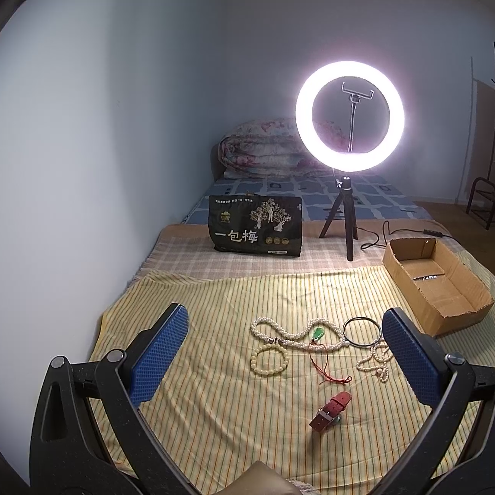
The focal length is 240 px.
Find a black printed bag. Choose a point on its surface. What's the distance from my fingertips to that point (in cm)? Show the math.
Where the fingertips would meet: at (282, 301), depth: about 13.1 cm
Black printed bag: at (253, 224), depth: about 56.6 cm
Forward = object depth - fingertip depth = 56.6 - 13.1 = 43.5 cm
Right of the fingertips: about -7.1 cm
Down from the fingertips: about -7.3 cm
Total distance = sqrt(forward^2 + right^2 + down^2) = sqrt(43.5^2 + (-7.1)^2 + (-7.3)^2) = 44.7 cm
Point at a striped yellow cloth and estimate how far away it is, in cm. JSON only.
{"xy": [219, 418], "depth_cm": 24.2}
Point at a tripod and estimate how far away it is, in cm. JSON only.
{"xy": [346, 193], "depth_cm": 55.2}
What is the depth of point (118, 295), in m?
0.42
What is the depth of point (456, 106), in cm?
139.9
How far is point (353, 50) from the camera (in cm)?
123.1
